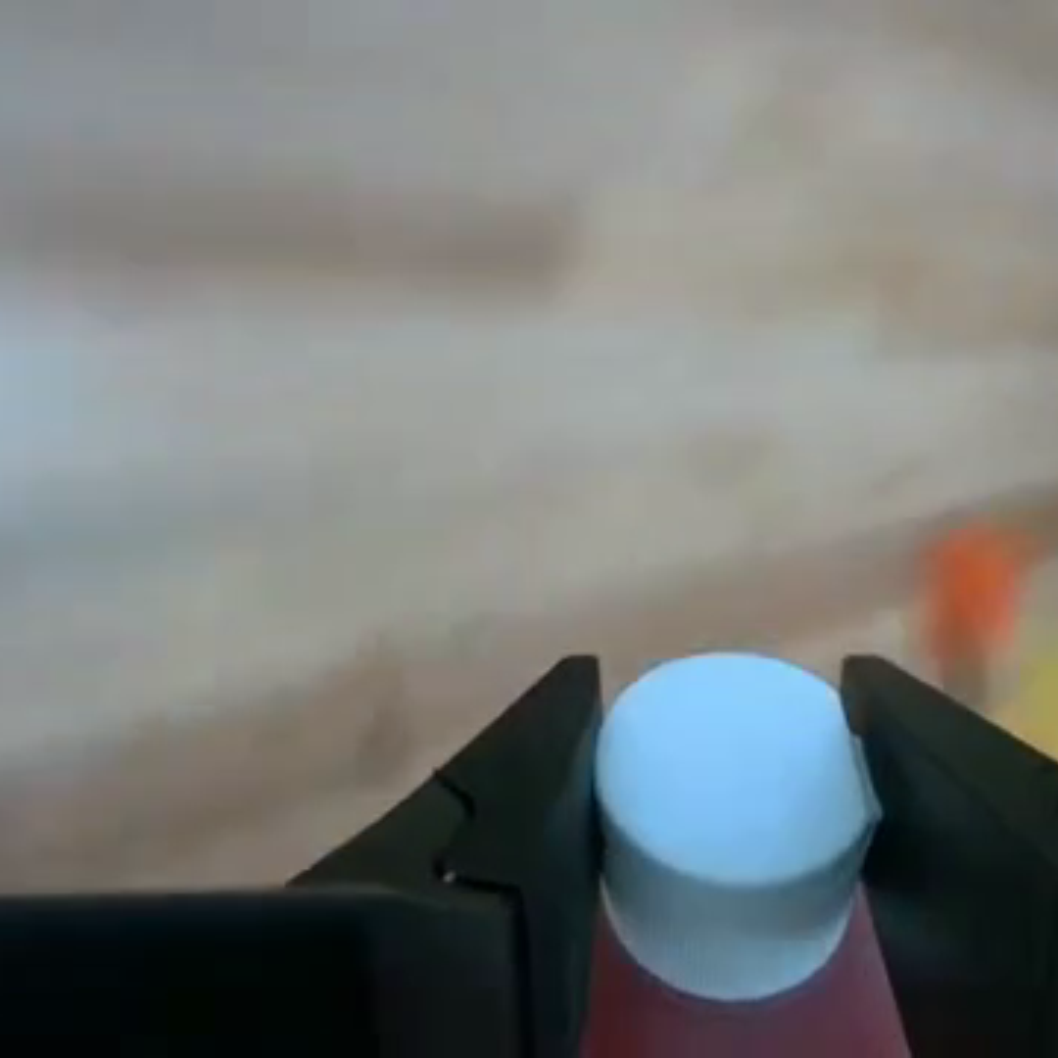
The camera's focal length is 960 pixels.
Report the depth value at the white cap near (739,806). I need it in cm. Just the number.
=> 8.4
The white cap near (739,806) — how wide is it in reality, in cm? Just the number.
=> 2.5
